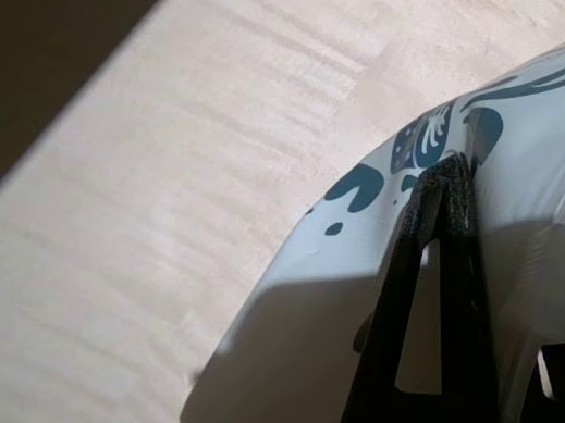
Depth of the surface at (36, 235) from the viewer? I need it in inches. The surface at (36, 235) has a depth from the camera of 10.4in.
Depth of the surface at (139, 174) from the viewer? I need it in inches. The surface at (139, 174) has a depth from the camera of 10.5in.
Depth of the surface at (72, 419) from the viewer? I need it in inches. The surface at (72, 419) has a depth from the camera of 9.9in.
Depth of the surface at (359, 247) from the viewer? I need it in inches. The surface at (359, 247) has a depth from the camera of 5.8in.
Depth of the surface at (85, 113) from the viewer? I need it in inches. The surface at (85, 113) has a depth from the camera of 10.7in.
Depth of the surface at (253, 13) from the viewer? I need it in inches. The surface at (253, 13) has a depth from the camera of 11.0in.
